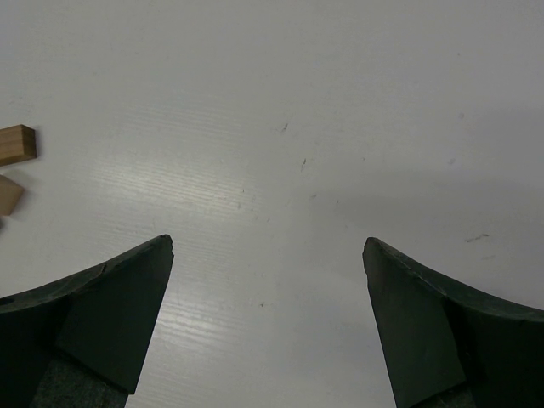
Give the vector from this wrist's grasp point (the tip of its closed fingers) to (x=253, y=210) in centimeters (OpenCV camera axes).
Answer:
(-1.6, -1.2, 13.5)

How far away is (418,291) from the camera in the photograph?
0.089 m

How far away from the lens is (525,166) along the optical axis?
265mm

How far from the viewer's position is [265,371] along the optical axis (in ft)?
0.878

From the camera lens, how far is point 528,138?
0.267 metres

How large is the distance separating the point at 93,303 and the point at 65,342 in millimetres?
13

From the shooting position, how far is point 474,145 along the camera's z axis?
0.889ft

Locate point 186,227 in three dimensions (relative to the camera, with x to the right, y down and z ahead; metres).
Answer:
(-0.080, 0.022, 0.290)

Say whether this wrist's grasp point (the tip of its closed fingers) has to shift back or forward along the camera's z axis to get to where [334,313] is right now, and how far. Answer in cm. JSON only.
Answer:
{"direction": "forward", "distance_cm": 11.8}

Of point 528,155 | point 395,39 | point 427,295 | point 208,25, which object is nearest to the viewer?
point 427,295

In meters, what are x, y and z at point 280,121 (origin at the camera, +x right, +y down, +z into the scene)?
(0.002, -0.070, 0.292)

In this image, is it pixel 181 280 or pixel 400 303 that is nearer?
pixel 400 303

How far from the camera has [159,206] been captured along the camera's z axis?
29.5 centimetres

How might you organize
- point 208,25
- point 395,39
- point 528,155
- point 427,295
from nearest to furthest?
point 427,295, point 528,155, point 395,39, point 208,25

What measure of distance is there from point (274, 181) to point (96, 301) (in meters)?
0.206

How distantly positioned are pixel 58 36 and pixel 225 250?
27.4 cm

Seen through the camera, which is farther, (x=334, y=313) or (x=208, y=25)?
(x=208, y=25)

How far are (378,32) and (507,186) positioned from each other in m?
0.169

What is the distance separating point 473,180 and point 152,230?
0.894 ft

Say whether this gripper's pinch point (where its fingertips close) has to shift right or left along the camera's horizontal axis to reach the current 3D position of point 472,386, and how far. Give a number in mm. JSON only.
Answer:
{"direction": "right", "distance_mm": 44}

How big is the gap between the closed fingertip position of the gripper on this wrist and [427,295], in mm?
78

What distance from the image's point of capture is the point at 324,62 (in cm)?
29.4

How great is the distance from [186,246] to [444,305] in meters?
0.242

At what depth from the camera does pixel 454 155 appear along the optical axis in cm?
27.2

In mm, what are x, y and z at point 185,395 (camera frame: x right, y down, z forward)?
(-77, 159, 272)

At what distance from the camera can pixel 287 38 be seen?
0.988 feet
